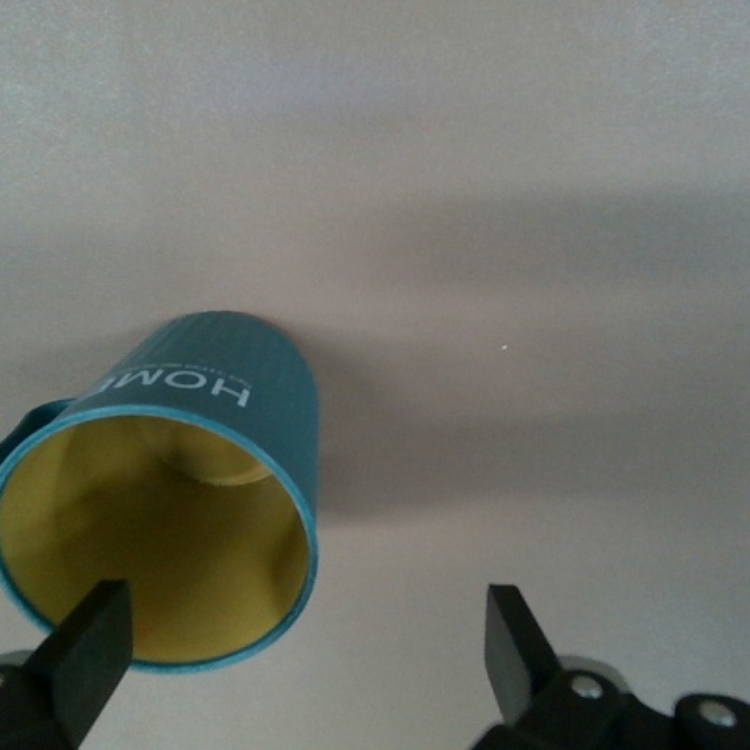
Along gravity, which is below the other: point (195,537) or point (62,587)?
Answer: point (195,537)
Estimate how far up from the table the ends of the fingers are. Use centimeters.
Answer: 9.4
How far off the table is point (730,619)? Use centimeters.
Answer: 0.0
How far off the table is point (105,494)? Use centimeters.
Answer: 4.1
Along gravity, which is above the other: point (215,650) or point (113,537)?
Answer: point (215,650)
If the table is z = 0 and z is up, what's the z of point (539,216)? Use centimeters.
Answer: 0.0
